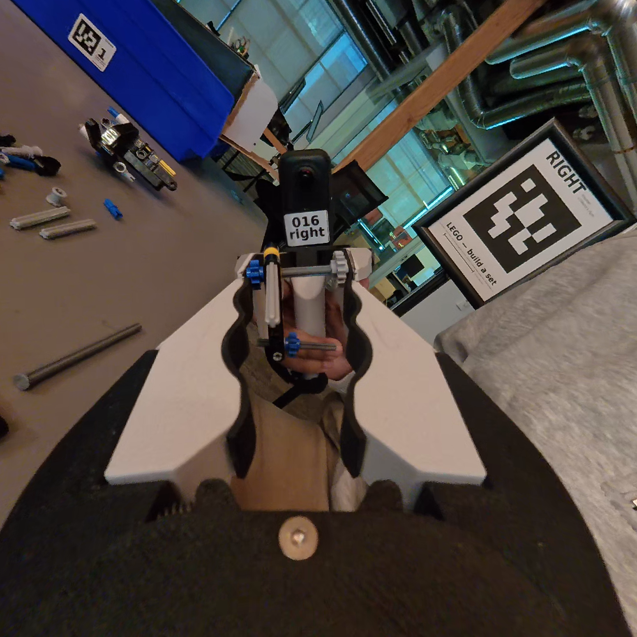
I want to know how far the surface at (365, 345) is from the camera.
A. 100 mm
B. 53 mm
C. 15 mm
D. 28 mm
A
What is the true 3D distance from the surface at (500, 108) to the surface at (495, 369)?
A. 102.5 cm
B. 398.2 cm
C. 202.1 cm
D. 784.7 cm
B
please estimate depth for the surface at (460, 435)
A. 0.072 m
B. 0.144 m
A
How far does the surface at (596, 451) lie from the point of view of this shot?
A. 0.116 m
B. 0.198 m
B
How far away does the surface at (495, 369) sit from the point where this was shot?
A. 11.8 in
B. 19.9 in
A
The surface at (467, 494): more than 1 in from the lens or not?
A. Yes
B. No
A
